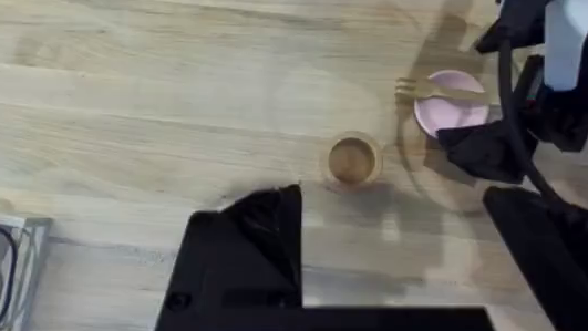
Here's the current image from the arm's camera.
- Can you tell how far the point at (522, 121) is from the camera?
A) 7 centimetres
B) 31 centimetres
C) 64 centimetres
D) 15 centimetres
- B
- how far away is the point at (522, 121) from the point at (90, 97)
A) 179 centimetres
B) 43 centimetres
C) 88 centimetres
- B
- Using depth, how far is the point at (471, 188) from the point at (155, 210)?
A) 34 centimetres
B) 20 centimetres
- A
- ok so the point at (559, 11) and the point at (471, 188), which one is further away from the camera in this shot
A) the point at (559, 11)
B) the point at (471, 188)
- B
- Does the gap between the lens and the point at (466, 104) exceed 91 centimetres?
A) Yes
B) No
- B
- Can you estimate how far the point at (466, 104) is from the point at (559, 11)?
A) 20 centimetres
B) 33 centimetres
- A
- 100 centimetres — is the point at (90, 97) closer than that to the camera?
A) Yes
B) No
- A
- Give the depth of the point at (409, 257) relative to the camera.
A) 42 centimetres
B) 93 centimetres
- A
